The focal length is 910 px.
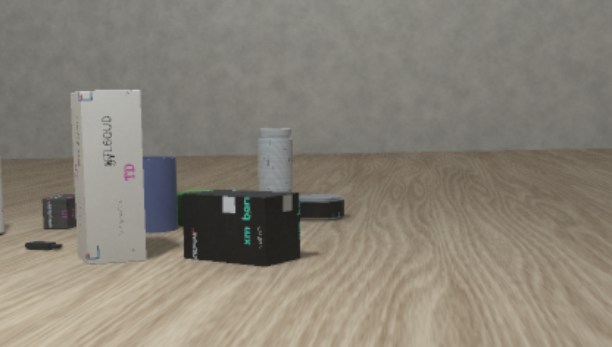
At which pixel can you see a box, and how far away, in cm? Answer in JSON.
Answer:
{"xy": [59, 212], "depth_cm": 135.1}

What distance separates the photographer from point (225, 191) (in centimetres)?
107.0

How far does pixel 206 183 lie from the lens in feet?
7.364

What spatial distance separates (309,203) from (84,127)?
0.481 metres

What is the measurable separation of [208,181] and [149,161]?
1007mm

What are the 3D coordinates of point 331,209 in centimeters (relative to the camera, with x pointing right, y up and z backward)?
(3.8, -5.5, -141.0)

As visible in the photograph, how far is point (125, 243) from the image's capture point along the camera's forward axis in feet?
3.392

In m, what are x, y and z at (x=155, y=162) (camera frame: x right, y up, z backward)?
(-0.216, 0.017, -1.291)

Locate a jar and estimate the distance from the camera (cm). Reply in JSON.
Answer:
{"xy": [275, 159], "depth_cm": 165.2}

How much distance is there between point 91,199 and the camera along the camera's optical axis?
1.016m

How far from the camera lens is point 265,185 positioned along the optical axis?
65.36 inches

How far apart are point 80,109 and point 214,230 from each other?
0.668ft

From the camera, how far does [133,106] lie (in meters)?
1.030

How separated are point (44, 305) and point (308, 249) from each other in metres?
0.403

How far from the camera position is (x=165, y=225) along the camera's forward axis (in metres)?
1.304

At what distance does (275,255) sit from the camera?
1.007 meters
